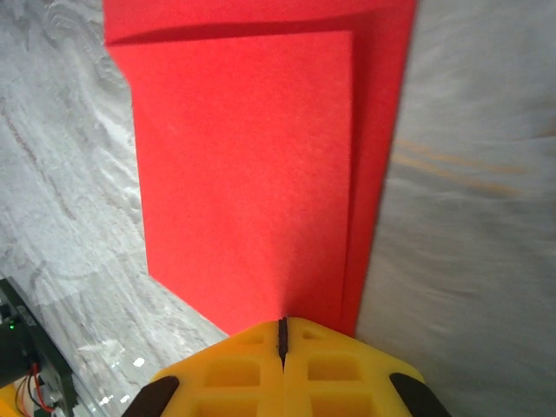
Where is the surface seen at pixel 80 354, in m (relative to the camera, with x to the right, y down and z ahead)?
(-0.157, 0.115, 0.266)

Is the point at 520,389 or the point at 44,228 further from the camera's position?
the point at 44,228

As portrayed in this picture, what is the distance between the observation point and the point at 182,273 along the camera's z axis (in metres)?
0.125

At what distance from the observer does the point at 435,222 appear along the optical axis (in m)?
0.062

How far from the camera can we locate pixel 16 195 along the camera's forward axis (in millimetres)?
268

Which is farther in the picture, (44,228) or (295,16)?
(44,228)

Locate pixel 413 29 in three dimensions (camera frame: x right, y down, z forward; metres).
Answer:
(0.022, -0.030, 0.056)

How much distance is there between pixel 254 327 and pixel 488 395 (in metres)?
0.051

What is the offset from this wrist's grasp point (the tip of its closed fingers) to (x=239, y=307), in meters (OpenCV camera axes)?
(-0.014, -0.004, 0.013)

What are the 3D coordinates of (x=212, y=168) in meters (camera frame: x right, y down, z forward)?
(-0.019, -0.011, 0.096)

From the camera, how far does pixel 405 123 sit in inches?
2.39

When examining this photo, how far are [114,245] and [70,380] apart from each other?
0.237 m

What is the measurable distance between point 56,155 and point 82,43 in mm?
76

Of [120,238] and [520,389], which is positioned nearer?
[520,389]

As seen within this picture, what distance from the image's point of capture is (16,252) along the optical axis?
0.329 meters

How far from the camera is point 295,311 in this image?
8.9cm

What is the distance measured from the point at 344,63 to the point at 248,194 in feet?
0.133

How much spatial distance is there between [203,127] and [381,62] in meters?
0.052

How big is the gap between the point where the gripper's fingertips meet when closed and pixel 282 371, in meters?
0.029

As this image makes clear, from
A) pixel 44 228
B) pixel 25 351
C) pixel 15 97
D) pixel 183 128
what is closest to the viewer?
pixel 183 128

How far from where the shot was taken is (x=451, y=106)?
0.181 feet

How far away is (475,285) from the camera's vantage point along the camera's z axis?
0.197ft

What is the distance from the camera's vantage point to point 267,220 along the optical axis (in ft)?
0.287

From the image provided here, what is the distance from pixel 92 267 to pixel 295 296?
15.2cm

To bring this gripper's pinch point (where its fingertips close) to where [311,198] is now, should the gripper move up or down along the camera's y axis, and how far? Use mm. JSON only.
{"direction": "up", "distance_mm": 38}

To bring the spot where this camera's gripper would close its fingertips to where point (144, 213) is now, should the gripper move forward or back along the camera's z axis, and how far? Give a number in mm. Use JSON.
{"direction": "forward", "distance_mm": 40}

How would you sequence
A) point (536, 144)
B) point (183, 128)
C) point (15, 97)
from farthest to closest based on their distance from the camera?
point (15, 97)
point (183, 128)
point (536, 144)
